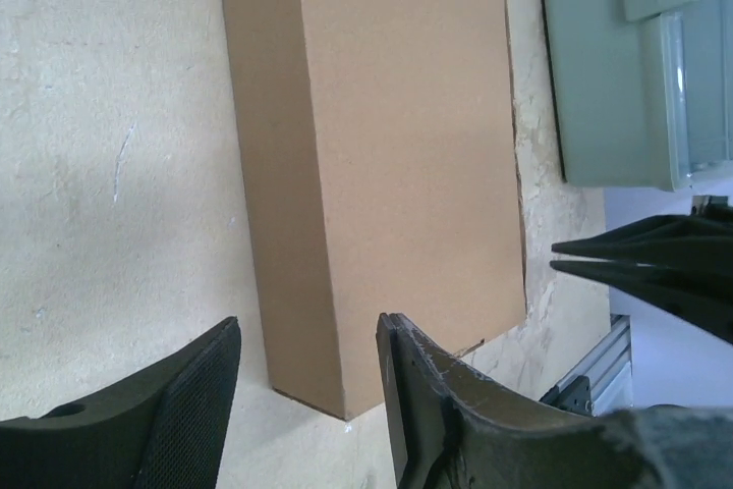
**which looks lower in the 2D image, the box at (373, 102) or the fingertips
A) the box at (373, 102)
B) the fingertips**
B

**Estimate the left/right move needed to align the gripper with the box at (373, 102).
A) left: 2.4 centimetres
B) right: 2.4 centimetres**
B

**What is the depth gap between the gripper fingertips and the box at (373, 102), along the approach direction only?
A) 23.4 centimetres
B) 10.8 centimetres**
B

